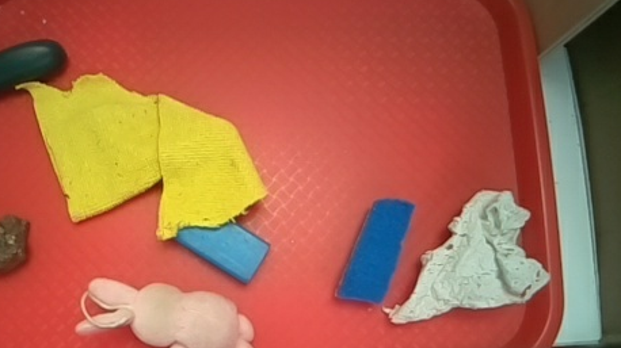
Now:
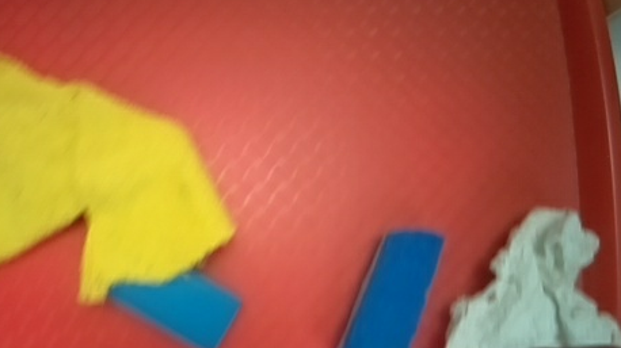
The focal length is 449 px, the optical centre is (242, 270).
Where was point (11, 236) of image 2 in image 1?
[106, 196]
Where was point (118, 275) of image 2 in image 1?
[184, 223]
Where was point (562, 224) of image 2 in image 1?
[498, 196]
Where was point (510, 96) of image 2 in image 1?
[463, 113]
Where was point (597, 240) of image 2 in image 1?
[528, 213]
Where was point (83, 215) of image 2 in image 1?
[160, 182]
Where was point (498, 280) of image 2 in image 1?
[454, 235]
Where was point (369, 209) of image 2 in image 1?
[361, 188]
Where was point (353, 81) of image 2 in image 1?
[349, 101]
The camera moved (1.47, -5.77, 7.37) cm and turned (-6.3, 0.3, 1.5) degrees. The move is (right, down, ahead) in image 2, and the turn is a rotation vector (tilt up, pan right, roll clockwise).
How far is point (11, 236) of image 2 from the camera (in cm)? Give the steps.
In image 1: (106, 196)
Lens distortion: small
With the camera's turn undone = (106, 196) rotated by (6.3, -0.3, -1.5) degrees = (97, 148)
Disparity in y = 148 − 236 = -88 px
Pixels from centre = 148 − 270 = -122 px
Depth = (focal length × move down − pixels from centre × move ahead) / disparity = (449 × (-5.77) − (-122) × 7.37) / (-88) = (-2590.73 − (-899.14)) / (-88) = -1691.59 / (-88) = 19.2 cm
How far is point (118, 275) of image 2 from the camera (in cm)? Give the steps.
In image 1: (184, 223)
Lens distortion: small
With the camera's turn undone = (184, 223) rotated by (6.3, -0.3, -1.5) degrees = (179, 174)
Disparity in y = 174 − 275 = -101 px
Pixels from centre = 174 − 270 = -96 px
Depth = (focal length × move down − pixels from centre × move ahead) / disparity = (449 × (-5.77) − (-96) × 7.37) / (-101) = (-2590.73 − (-707.52)) / (-101) = -1883.21 / (-101) = 18.6 cm
